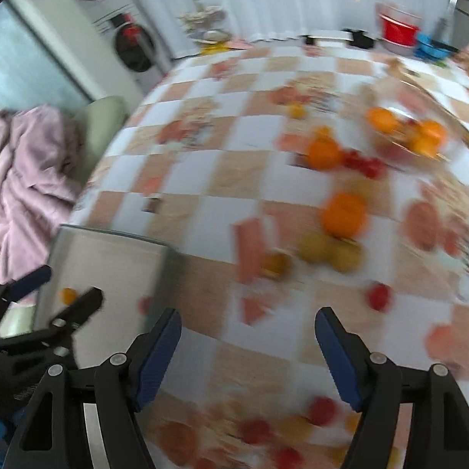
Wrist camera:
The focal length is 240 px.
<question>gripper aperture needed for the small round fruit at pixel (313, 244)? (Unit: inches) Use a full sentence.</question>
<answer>The span of the small round fruit at pixel (313, 244) from edge to edge is 1.0 inches.</answer>
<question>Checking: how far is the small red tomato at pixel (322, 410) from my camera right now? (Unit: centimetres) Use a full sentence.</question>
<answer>Relative to the camera, the small red tomato at pixel (322, 410) sits at a depth of 14.2 centimetres.</answer>
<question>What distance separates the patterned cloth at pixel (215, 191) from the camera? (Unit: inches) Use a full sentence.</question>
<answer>The patterned cloth at pixel (215, 191) lies at roughly 9.5 inches from the camera.</answer>
